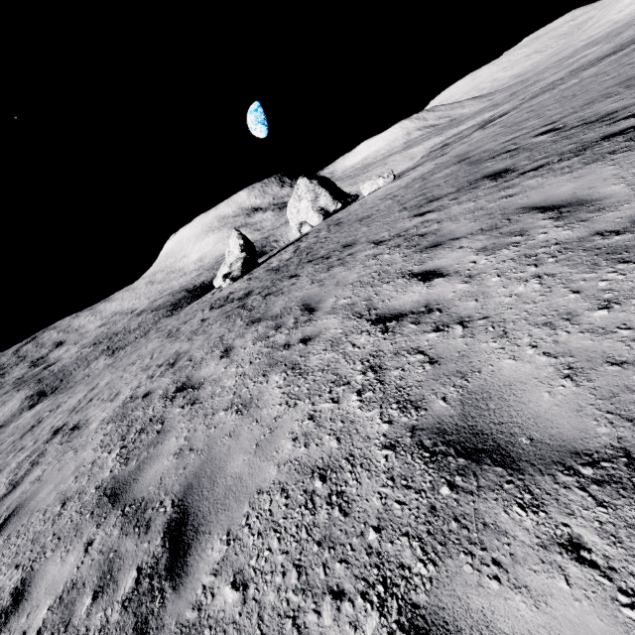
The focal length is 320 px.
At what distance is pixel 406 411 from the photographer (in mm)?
2602

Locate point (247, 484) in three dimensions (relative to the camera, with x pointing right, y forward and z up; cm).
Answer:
(-63, 284, -150)

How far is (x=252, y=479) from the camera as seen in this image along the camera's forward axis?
9.39 feet

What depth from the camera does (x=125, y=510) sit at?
3.45 meters

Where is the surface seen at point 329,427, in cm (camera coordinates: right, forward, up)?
(11, 292, -101)

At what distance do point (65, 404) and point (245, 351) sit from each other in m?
10.7

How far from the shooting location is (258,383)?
446 centimetres

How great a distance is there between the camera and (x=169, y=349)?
10109 mm

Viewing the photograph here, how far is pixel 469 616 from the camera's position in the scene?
1.40 meters

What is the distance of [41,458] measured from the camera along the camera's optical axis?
6.84 meters

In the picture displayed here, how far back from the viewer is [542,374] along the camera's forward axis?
2238 millimetres

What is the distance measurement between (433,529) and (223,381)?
160 inches

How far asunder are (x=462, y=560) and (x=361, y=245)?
768 cm

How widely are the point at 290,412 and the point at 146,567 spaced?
1.73 m

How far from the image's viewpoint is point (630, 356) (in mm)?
2018

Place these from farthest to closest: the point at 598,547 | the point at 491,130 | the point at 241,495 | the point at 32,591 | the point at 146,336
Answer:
the point at 146,336 > the point at 491,130 > the point at 32,591 > the point at 241,495 > the point at 598,547

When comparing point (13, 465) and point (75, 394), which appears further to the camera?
point (75, 394)

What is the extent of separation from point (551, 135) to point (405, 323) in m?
8.37

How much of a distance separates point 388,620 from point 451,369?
1772 millimetres

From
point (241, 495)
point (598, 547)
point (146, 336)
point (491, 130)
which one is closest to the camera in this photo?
point (598, 547)

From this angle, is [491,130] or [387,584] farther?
[491,130]

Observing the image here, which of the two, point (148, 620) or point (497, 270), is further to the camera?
point (497, 270)

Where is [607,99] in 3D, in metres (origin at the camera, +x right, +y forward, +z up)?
(7.68, 8.40, 5.76)
